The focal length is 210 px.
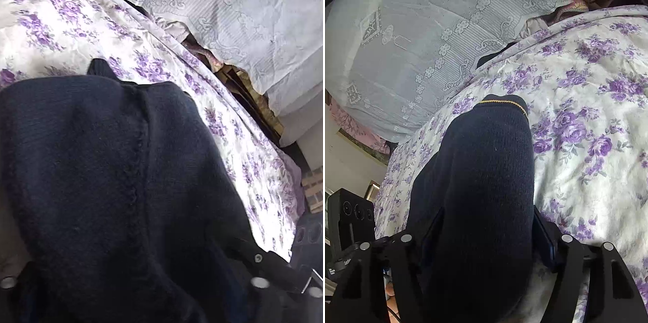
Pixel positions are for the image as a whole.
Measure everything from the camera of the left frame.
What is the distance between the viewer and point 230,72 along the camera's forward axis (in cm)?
60.7

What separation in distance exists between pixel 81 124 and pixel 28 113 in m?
0.03

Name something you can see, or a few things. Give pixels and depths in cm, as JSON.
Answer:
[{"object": "dark navy knitted garment", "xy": [103, 174], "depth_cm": 9.3}]

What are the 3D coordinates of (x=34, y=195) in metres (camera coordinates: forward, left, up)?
(0.072, 0.049, -0.012)

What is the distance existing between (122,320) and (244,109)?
632 millimetres

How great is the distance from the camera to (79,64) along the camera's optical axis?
0.19m

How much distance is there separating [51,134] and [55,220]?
1.49 inches

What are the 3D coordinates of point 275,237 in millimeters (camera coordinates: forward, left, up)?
(397, -257, -156)

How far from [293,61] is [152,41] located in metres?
0.47

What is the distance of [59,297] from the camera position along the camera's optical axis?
2.46 inches

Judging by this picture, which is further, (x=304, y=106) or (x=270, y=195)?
(x=304, y=106)

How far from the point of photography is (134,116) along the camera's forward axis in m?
0.12

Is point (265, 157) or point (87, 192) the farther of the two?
point (265, 157)

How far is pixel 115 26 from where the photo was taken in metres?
0.28

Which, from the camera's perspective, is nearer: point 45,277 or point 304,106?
point 45,277

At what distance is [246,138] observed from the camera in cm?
49.0

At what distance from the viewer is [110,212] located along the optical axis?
0.289 ft

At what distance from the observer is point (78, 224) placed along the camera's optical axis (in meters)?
0.08
